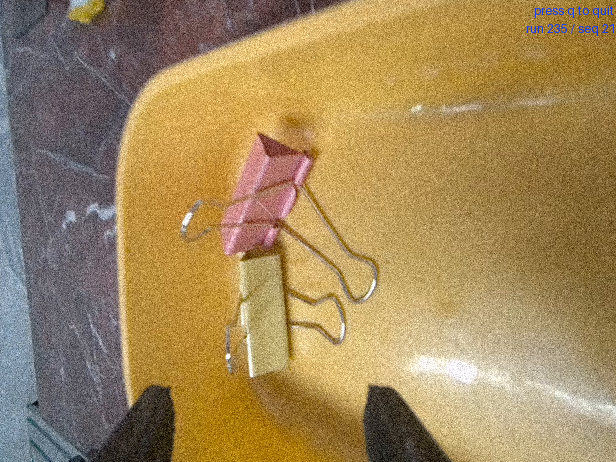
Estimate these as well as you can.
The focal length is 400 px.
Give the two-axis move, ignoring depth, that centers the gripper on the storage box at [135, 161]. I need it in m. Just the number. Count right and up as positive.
(-0.058, +0.015)
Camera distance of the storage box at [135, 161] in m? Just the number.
0.174
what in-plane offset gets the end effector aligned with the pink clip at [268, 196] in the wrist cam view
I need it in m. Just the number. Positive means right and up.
(-0.001, +0.003)
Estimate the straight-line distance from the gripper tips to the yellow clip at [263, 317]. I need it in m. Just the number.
0.089
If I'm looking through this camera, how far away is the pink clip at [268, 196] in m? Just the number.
0.172
